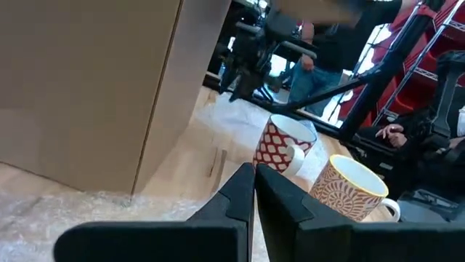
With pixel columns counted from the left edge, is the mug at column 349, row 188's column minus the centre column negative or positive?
positive
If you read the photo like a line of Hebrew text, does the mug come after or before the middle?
before
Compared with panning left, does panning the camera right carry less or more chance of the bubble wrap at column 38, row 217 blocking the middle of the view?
less
